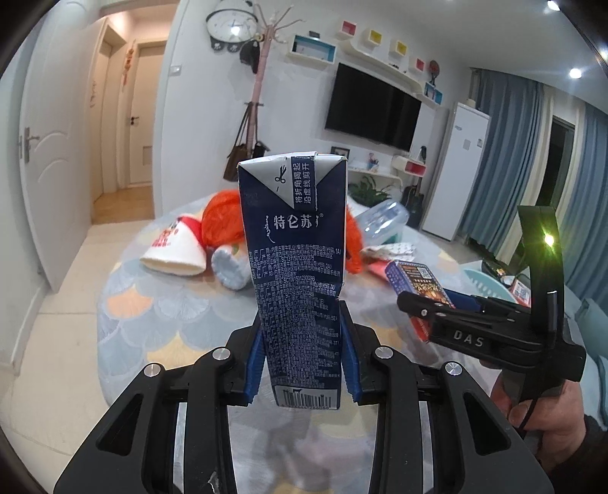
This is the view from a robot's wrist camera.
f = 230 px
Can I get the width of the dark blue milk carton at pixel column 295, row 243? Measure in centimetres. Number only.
3.4
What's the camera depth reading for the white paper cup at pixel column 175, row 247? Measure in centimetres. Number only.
24.7
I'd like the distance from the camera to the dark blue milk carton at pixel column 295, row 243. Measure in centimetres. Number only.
8.4
